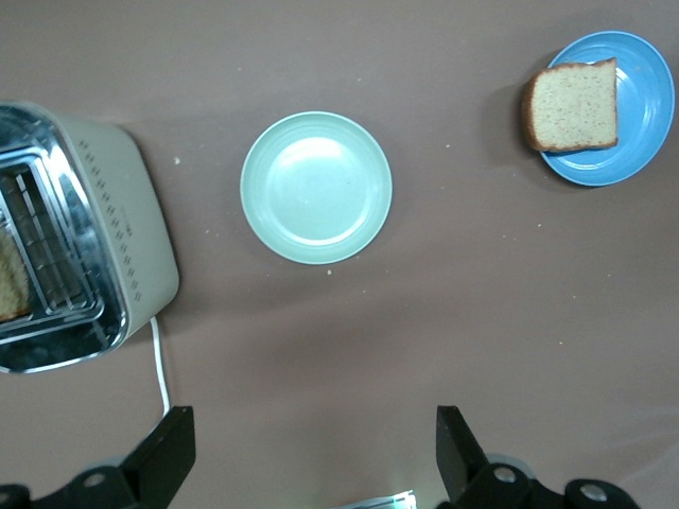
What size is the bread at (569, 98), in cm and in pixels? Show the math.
Actual size ≈ 10.8 cm
Opposite edges: (566, 64), (575, 149)
Apparent size = √((575 - 566)² + (149 - 64)²) = 85 px
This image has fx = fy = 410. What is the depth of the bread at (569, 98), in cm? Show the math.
Depth = focal length × actual size / apparent size = 410 × 10.8 / 85 = 52.1 cm
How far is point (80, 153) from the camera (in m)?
0.383
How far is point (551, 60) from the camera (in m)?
0.553
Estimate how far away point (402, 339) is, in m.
0.618
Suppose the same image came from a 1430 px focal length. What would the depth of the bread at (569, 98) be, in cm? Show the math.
Depth = focal length × actual size / apparent size = 1430 × 10.8 / 85 = 181.7 cm
